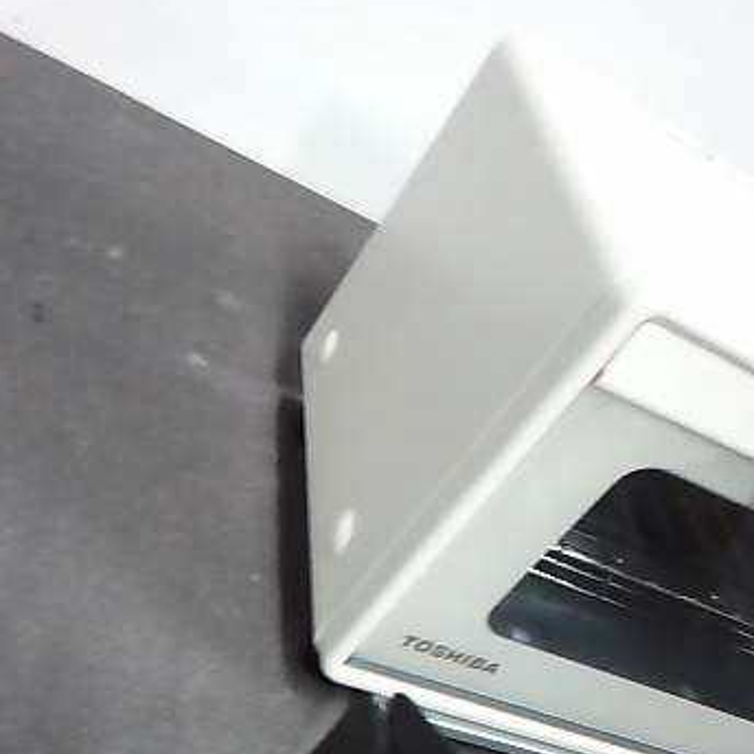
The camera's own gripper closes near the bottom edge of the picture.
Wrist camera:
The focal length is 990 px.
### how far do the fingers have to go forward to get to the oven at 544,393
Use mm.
169 millimetres.

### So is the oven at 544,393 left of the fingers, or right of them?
Right.

